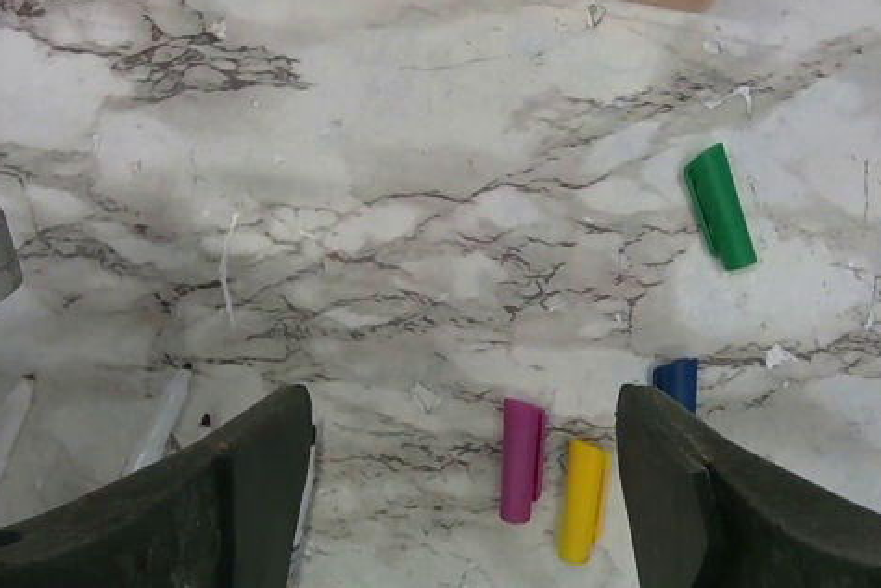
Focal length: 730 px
Gripper needs to line up with the purple cap at (520,459). Right or left?
right
For moving the green cap at (718,206) to the purple cap at (520,459), state the direction in the image: up or down.
down
left or right: which way does the green cap at (718,206) go to reach the purple cap at (520,459)?
left
What horizontal direction, left or right, takes the green cap at (718,206) to the yellow cap at (583,499) in this picture?
left
